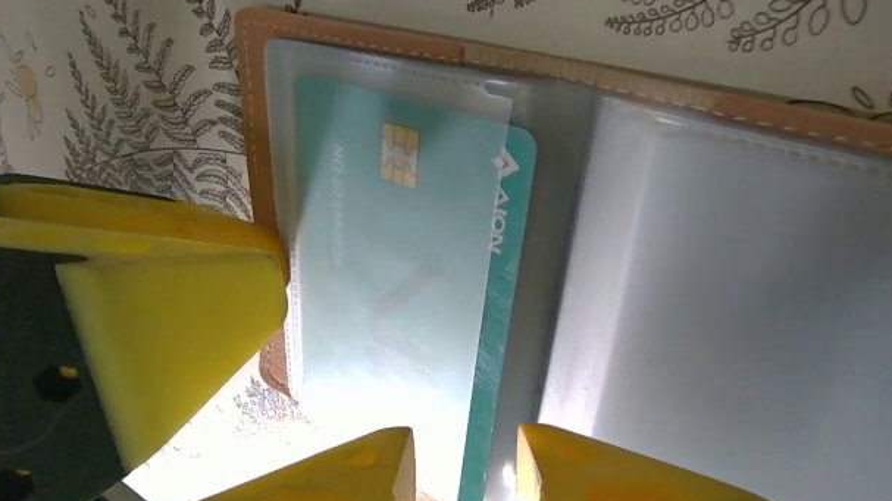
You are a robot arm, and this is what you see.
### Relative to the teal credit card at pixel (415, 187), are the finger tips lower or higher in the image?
lower

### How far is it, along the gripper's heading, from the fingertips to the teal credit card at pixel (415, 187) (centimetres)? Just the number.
3

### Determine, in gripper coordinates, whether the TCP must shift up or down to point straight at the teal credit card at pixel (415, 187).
up

